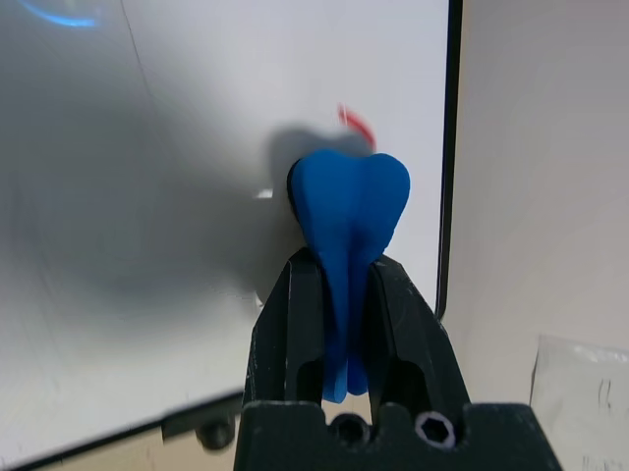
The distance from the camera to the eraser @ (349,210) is 10.8 centimeters.
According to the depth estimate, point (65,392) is 11.1 centimeters from the camera.
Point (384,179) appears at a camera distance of 11.0 centimeters.
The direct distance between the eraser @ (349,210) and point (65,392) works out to 9.8 centimeters.
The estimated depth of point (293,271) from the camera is 10.2 centimeters.
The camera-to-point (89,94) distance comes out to 9.1 centimeters.
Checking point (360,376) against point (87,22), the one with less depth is point (87,22).
